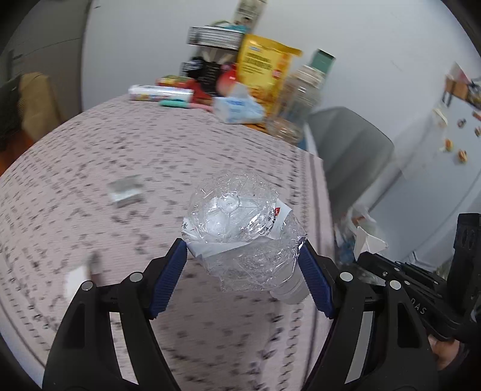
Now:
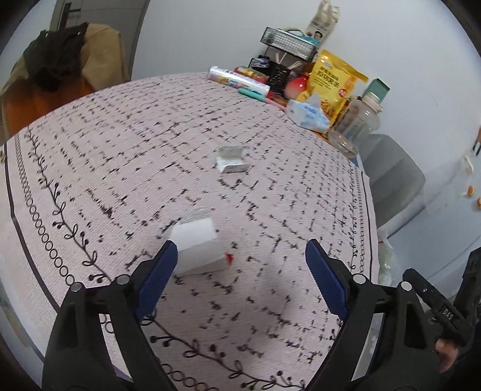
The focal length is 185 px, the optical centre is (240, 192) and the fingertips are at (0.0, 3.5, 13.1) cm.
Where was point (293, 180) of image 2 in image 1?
[200, 193]
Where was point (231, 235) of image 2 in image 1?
[120, 273]
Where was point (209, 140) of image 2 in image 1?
[112, 174]
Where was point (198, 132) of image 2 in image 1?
[103, 168]
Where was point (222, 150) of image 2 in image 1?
[114, 184]
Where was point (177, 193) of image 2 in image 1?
[78, 239]
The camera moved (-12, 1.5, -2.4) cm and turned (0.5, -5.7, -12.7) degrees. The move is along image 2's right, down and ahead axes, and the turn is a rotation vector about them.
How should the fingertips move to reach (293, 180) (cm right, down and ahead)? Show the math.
Match in image 1: (200, 193)
Lens distortion: small
Corrected for the turn = (200, 193) rotated by (-0.5, 5.7, 12.7) degrees = (219, 188)
Shift in x = 219 - 293 = -74 px
Pixels from centre = 219 - 240 = -21 px
Depth = (focal length × move right - pixels from centre × move ahead) / shift = (185 × (-12) - (-21) × (-2.4)) / (-74) = (-2220 - 50.4) / (-74) = -2270.4 / (-74) = 30.7 cm
Right of the camera ≈ 9.1 cm
Down from the camera ≈ -2.2 cm
From the fingertips = (right, down, depth) - fingertips = (9.1, -2.2, 30.7) - (0.0, 3.5, 13.1) = (9.1, -5.7, 17.6) cm
Is that point where the fingertips would close? no
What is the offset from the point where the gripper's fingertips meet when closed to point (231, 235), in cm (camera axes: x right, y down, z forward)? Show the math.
Match in image 1: (120, 273)
Lens distortion: too large to triangulate
Estimated depth ≈ 19.2 cm
Right of the camera = (x - centre x) × depth / focal length = (231 - 240) × 19.2 / 185 = -0.9 cm
Down from the camera = (y - centre y) × depth / focal length = (235 - 192) × 19.2 / 185 = 4.5 cm
From the fingertips = (right, down, depth) - fingertips = (-0.9, 4.5, 19.2) - (0.0, 3.5, 13.1) = (-0.9, 1.0, 6.1) cm
Is that point where the fingertips would close? no
